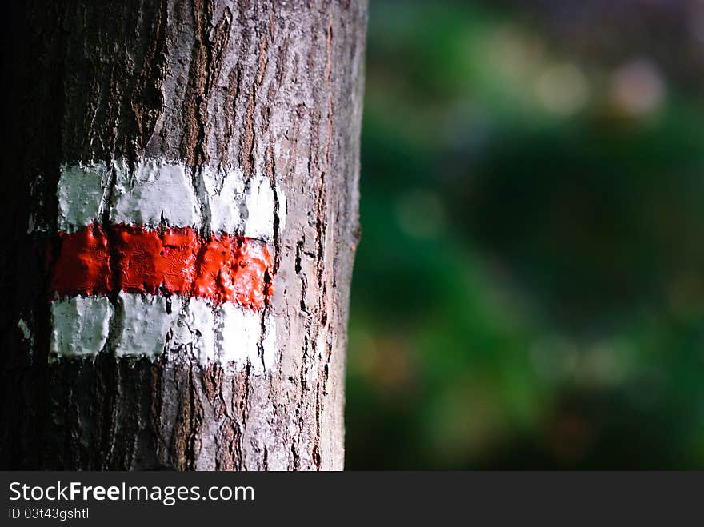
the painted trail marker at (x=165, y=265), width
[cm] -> Roughly 10.2 cm.
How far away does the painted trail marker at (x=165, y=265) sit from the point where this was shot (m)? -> 0.565 m from the camera.
